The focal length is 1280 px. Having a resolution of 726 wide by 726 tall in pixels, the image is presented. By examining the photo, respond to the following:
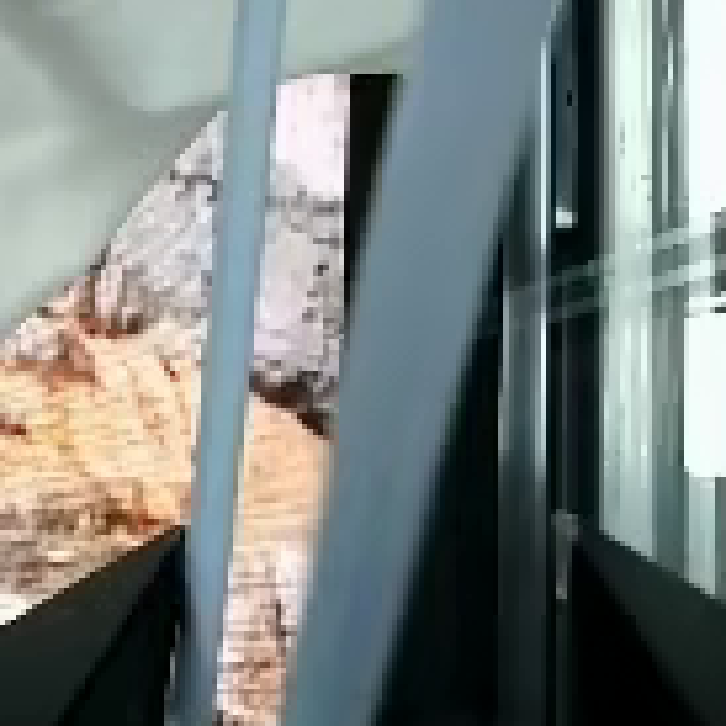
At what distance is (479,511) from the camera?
309 mm

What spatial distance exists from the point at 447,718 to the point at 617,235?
0.410 feet

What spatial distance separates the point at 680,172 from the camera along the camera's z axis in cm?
32.2

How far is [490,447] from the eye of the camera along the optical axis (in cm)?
30.9

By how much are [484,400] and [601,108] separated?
7.8 centimetres

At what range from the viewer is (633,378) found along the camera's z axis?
320 mm

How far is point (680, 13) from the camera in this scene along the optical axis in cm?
32.2

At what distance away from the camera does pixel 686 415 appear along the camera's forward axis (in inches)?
12.70

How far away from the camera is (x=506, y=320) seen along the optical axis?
0.31 meters

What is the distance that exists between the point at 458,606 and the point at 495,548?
17 mm

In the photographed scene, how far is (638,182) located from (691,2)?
4.8cm

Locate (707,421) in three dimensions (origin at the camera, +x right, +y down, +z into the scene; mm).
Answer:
(87, 15, 322)

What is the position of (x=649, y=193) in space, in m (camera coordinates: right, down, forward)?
(0.071, -0.042, 0.320)

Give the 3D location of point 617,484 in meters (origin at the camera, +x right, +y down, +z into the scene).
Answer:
(0.063, 0.030, 0.316)

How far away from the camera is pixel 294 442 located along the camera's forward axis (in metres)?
0.29

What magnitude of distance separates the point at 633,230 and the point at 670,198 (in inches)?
0.51

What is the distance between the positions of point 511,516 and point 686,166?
0.10 metres

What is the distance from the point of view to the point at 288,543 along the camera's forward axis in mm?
290
